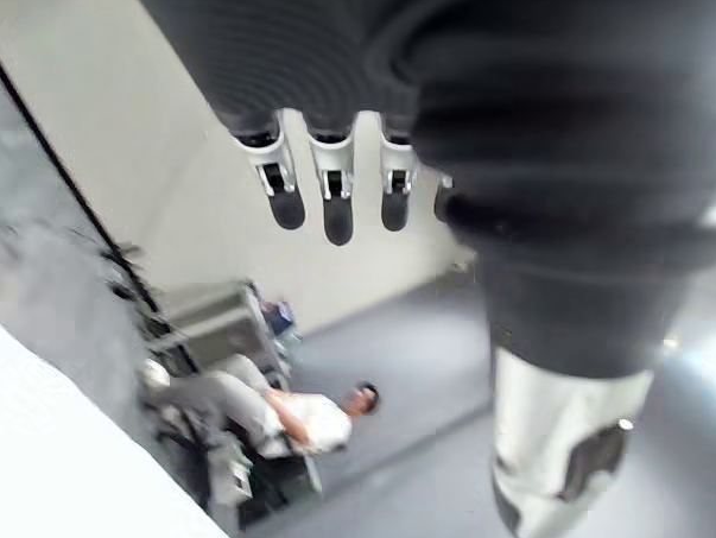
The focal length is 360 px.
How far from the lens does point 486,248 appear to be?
63 mm

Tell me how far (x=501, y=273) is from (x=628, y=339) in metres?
0.03

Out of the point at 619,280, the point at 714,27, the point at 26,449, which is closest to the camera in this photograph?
the point at 714,27

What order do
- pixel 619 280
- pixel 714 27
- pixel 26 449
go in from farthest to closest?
pixel 26 449 > pixel 619 280 > pixel 714 27

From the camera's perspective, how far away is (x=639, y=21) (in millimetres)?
37

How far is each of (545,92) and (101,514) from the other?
0.560 feet

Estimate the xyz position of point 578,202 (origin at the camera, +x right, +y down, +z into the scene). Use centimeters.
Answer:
(3.4, -1.0, 5.4)

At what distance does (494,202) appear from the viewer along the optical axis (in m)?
0.06

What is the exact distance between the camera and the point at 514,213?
0.06 meters

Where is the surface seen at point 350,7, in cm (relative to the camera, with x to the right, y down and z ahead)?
(-0.1, -3.4, 4.7)

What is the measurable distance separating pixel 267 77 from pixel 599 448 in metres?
0.14

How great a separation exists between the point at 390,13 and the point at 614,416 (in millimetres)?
118

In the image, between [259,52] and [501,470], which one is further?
[501,470]

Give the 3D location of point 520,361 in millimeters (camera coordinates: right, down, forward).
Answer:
(41, 23, 88)

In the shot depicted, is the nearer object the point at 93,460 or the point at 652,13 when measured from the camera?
the point at 652,13

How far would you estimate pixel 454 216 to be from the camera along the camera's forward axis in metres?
0.07

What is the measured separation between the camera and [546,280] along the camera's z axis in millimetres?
63

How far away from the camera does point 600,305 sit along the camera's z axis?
62 millimetres

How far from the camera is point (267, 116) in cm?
8.8

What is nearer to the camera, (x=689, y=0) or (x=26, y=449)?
(x=689, y=0)

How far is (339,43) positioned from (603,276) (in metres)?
0.06

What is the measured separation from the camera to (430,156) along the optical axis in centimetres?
5.8

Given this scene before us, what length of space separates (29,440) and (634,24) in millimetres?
182
